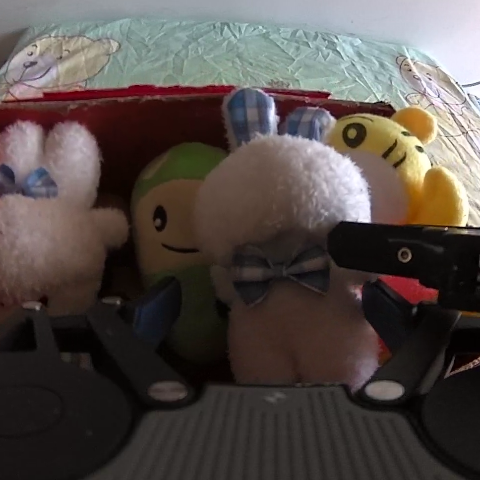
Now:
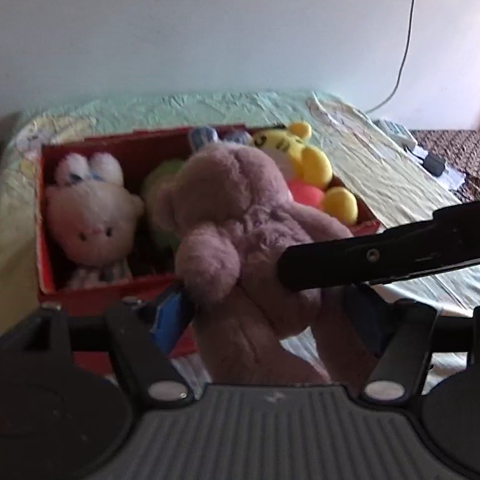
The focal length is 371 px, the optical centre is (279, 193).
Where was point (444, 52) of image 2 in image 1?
out of view
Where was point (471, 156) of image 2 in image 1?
out of view
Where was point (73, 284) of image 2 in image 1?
out of view
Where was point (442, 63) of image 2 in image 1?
out of view
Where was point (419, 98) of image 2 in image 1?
out of view
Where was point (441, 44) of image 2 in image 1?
out of view
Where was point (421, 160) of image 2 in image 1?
out of view
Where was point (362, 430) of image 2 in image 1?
on the gripper
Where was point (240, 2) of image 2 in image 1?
out of view
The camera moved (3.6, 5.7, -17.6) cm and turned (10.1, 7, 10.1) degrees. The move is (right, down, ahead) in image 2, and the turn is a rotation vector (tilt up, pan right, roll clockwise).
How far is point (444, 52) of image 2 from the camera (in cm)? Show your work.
In image 1: out of view, so can't triangulate
Depth by eye ≈ 108.5 cm
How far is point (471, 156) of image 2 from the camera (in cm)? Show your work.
In image 1: out of view, so can't triangulate
Depth by eye ≈ 121.0 cm
